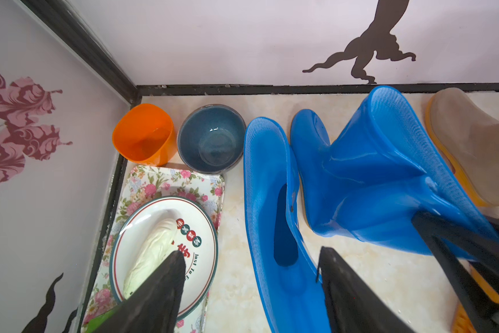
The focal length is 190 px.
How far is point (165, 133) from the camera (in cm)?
43.8
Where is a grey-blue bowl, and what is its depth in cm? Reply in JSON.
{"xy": [211, 138], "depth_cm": 42.8}
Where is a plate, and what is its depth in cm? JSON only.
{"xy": [207, 257], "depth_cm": 36.0}
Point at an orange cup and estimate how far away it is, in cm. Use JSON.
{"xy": [144, 134], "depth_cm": 42.8}
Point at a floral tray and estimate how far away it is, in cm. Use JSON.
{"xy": [165, 179], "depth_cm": 41.6}
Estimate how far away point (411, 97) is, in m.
0.463
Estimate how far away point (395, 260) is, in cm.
35.8
